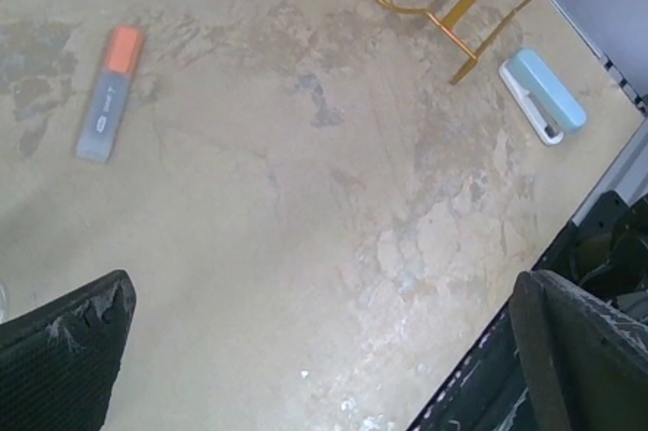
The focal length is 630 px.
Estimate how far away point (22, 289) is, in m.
0.439
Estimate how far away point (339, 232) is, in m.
0.557
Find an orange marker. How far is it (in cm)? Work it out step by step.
Location: (110, 91)
Edge pixels: (91, 159), (131, 27)
Apparent size = sqrt((131 - 91)**2 + (159 - 27)**2) = 138 px
True size ~ 11.4 cm
Depth = focal length * true size / apparent size = 630 * 11.4 / 138 = 52.0 cm
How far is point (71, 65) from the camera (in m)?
0.500
